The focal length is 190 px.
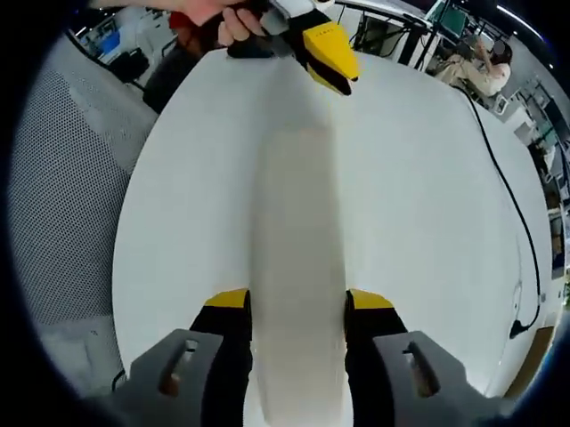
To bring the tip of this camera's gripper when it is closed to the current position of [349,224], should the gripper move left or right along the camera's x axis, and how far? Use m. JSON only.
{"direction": "right", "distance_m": 0.033}

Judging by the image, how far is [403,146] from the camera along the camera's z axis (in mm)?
177

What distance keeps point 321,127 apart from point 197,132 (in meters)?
0.135

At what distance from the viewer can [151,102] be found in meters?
0.187

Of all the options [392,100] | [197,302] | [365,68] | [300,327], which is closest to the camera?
[300,327]

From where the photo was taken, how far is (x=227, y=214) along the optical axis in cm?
14.7

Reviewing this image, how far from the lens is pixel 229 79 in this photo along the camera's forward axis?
8.31 inches

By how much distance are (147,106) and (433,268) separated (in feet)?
1.325

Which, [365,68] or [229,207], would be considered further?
[365,68]

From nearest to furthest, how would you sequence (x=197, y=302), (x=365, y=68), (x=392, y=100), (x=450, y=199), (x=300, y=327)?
(x=300, y=327) → (x=197, y=302) → (x=450, y=199) → (x=392, y=100) → (x=365, y=68)

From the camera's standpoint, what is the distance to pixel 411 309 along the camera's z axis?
0.123 metres

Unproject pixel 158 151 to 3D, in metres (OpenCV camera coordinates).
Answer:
(-0.157, -0.066, 0.170)

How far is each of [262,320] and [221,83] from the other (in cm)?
28.1

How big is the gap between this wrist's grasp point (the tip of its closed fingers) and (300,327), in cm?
4.1

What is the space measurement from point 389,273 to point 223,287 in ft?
0.439

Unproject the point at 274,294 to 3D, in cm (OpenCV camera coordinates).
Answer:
(-1.1, 4.8, 9.7)

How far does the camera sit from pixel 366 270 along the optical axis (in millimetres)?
136

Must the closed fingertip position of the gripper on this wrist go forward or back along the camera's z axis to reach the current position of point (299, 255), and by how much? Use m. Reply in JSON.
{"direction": "back", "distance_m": 0.025}

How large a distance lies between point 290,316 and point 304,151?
128 mm

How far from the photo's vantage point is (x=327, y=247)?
102 mm

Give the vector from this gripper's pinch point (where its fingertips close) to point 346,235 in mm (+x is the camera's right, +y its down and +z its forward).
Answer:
(30, -34, 17)

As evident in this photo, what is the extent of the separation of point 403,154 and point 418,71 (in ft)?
0.969

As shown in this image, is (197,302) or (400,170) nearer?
(197,302)

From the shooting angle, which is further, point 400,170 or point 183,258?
point 400,170

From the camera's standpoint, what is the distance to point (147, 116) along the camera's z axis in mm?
183

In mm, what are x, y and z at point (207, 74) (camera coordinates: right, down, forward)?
(-140, -215, 221)

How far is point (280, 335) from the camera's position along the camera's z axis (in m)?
0.089
